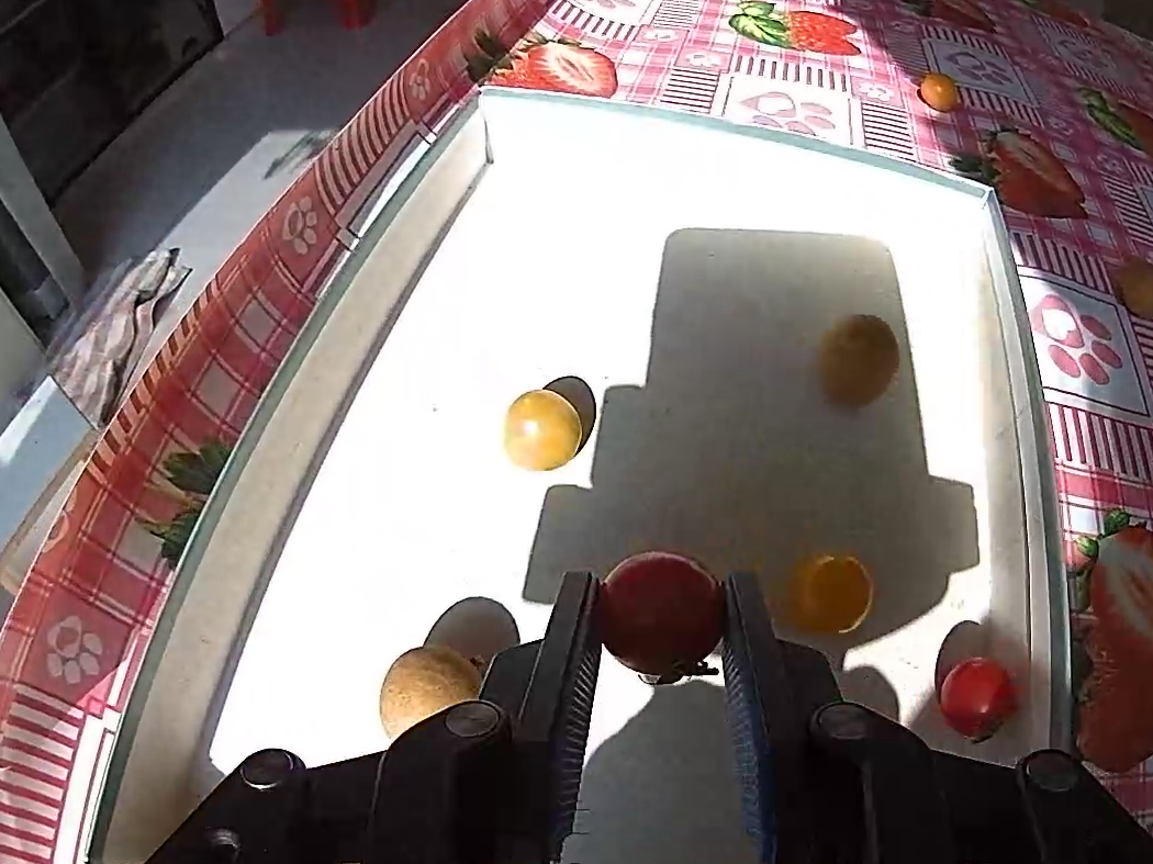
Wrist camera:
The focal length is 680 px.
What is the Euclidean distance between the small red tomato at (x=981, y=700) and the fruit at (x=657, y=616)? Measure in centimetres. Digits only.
9.2

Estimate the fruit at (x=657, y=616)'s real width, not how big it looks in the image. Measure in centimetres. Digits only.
2.3

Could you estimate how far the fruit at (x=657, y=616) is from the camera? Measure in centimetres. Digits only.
11.2

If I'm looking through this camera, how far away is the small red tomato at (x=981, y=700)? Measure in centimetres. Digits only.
14.3

